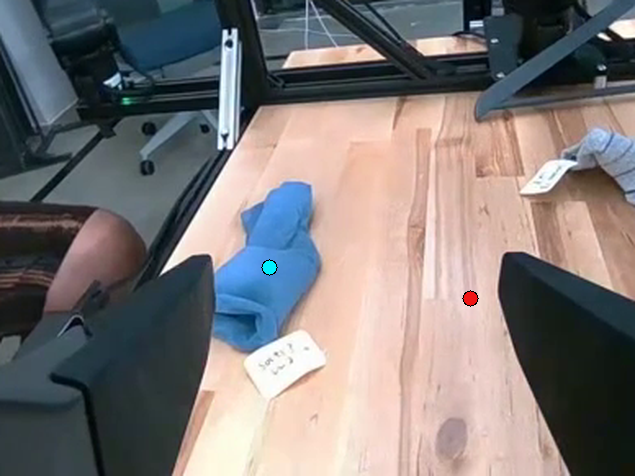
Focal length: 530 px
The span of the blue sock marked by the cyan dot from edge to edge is 6.6 cm.
